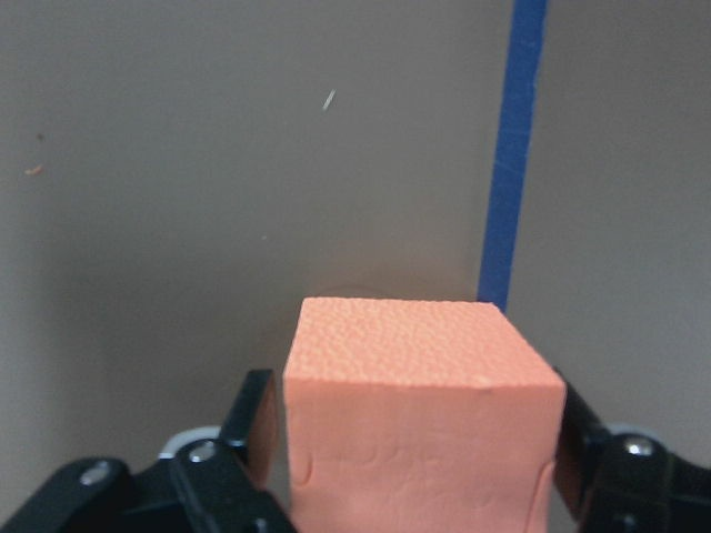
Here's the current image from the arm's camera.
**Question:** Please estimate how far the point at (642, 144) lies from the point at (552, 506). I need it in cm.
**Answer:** 12.5 centimetres.

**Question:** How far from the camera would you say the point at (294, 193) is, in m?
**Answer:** 0.161 metres.

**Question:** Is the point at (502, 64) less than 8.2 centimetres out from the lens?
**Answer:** No.

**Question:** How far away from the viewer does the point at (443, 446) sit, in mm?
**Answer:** 112 millimetres.

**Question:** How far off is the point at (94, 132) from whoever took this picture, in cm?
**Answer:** 15.5 centimetres.

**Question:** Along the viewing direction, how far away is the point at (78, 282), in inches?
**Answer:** 6.4 inches.

